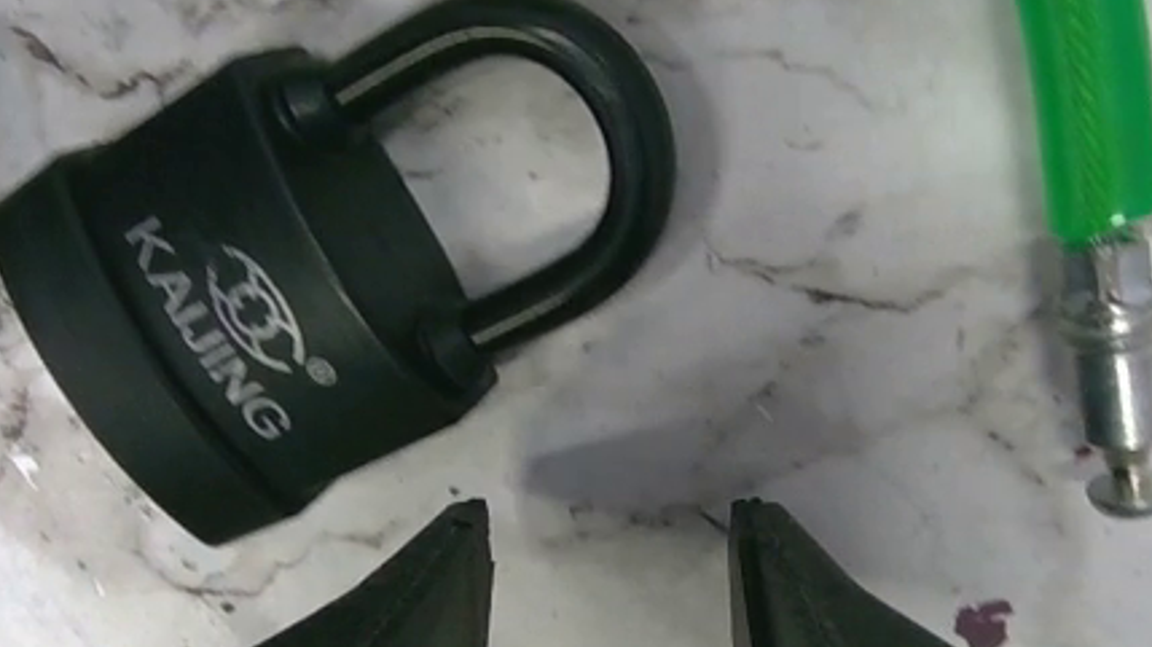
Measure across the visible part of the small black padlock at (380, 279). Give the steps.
Physical size ≈ 5.1 cm
Opposite edges: (255, 55), (458, 418)
Apparent size = sqrt((458 - 255)^2 + (418 - 55)^2) = 416 px
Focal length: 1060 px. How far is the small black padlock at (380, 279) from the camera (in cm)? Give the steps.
Depth = focal length * physical size / apparent size = 1060 * 5.1 / 416 = 13.0 cm
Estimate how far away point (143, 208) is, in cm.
13.1
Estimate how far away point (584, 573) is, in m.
0.17
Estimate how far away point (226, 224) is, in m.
0.13
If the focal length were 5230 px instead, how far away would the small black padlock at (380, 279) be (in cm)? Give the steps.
Depth = focal length * physical size / apparent size = 5230 * 5.1 / 416 = 64.1 cm
